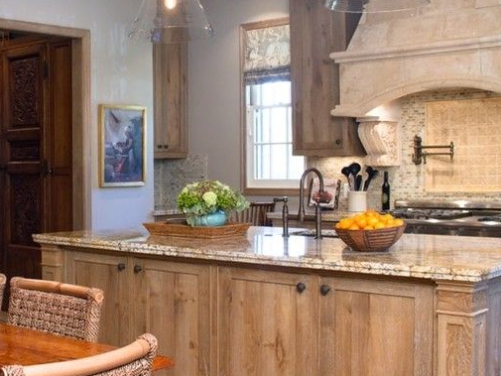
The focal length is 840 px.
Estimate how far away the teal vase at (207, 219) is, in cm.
408.2
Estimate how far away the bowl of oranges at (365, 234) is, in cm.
343.6
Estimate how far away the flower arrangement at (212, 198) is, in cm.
408.6
